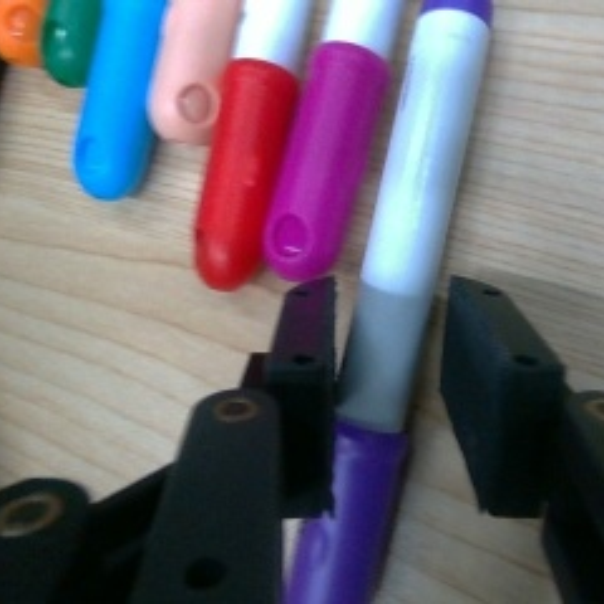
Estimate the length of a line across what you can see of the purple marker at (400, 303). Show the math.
True size ≈ 1.4 cm
Opposite edges: (359, 294), (428, 310)
Size in the image = √((428 - 359)² + (310 - 294)²) = 71 px
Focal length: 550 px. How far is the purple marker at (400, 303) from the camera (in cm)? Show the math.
Distance = focal length · true size / size in the image = 550 · 1.4 / 71 = 10.8 cm
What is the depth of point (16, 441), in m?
0.138
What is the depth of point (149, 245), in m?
0.133
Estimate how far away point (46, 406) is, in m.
0.137
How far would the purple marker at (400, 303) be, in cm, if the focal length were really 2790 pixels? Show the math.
Distance = focal length · true size / size in the image = 2790 · 1.4 / 71 = 55.0 cm
